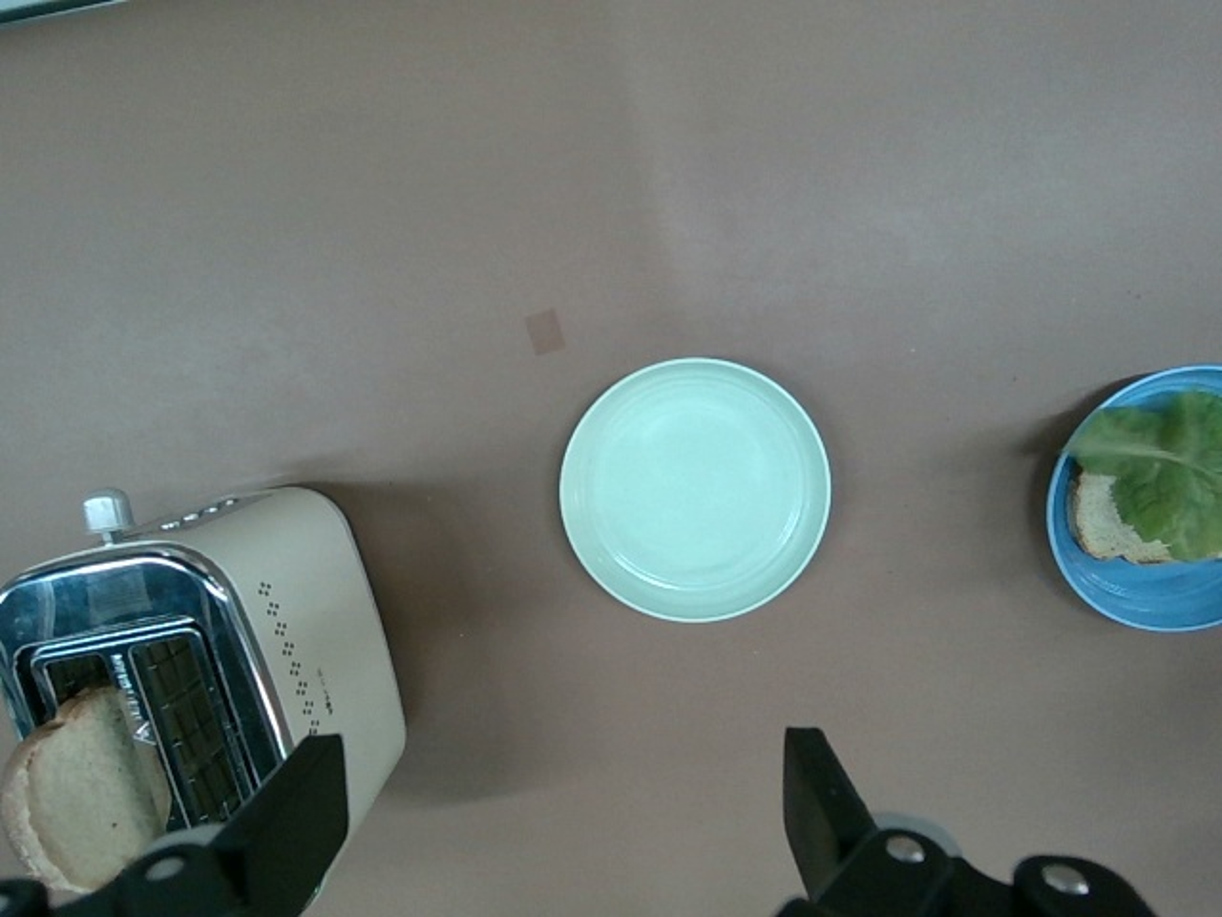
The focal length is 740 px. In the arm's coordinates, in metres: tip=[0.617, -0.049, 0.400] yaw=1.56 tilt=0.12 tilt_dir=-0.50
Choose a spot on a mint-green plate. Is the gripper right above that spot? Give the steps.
Mint-green plate: pixel (694, 472)
Spot straight below the gripper: (632, 447)
Gap right in the image ≈ 0.046 m
Gap up in the image ≈ -0.020 m
Image right, in the arm's axes = (cos(yaw), sin(yaw)) = (cos(1.56), sin(1.56)) = (0.011, 1.000)
Image up, in the arm's axes = (-sin(yaw), cos(yaw)) = (-1.000, 0.011)
Move = gap right × image right + gap up × image up = 0.046 × (0.011, 1.000) + (-0.020) × (-1.000, 0.011) = (0.021, 0.046) m
Target = tip + move = (0.617, -0.049) + (0.021, 0.046) = (0.638, -0.003) m
Distance to move = √(0.021² + 0.046²) = 0.051 m
Lined up (within 0.02 m)? 0.051 ≥ 0.02, so no
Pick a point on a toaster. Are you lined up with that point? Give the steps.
Toaster: pixel (226, 612)
Spot straight below the gripper: (632, 447)
Gap right in the image ≈ -0.221 m
Gap up in the image ≈ -0.061 m
Image right, in the arm's axes = (cos(yaw), sin(yaw)) = (cos(1.56), sin(1.56)) = (0.011, 1.000)
Image up, in the arm's axes = (-sin(yaw), cos(yaw)) = (-1.000, 0.011)
Move = gap right × image right + gap up × image up = -0.221 × (0.011, 1.000) + (-0.061) × (-1.000, 0.011) = (0.059, -0.222) m
Target = tip + move = (0.617, -0.049) + (0.059, -0.222) = (0.676, -0.271) m
Distance to move = √(0.059² + (-0.222)²) = 0.230 m
Lined up (within 0.02 m)? 0.230 ≥ 0.02, so no
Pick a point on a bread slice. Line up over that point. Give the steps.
Bread slice: pixel (86, 791)
Spot straight below the gripper: (632, 447)
Gap right in the image ≈ -0.301 m
Gap up in the image ≈ -0.159 m
Image right, in the arm's axes = (cos(yaw), sin(yaw)) = (cos(1.56), sin(1.56)) = (0.011, 1.000)
Image up, in the arm's axes = (-sin(yaw), cos(yaw)) = (-1.000, 0.011)
Move = gap right × image right + gap up × image up = -0.301 × (0.011, 1.000) + (-0.159) × (-1.000, 0.011) = (0.156, -0.303) m
Target = tip + move = (0.617, -0.049) + (0.156, -0.303) = (0.773, -0.352) m
Distance to move = √(0.156² + (-0.303)²) = 0.341 m
Already lined up (within 0.02 m)? 0.341 ≥ 0.02, so no
